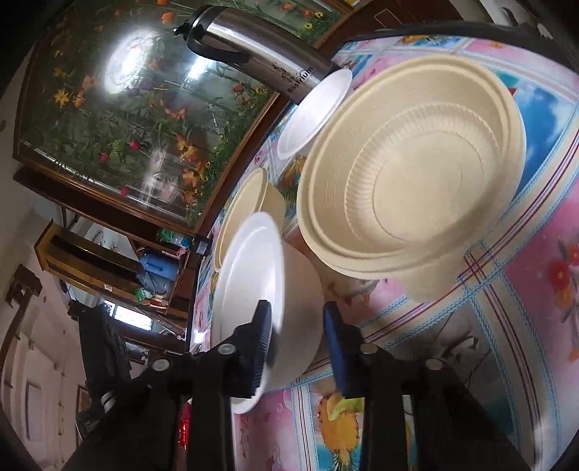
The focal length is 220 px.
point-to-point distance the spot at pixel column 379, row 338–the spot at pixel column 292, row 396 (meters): 0.091
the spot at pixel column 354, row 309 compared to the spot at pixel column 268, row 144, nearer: spot at pixel column 354, row 309
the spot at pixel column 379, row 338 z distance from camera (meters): 0.114
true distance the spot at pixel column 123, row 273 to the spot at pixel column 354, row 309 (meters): 2.551
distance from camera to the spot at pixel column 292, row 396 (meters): 0.150
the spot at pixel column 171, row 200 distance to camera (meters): 1.389
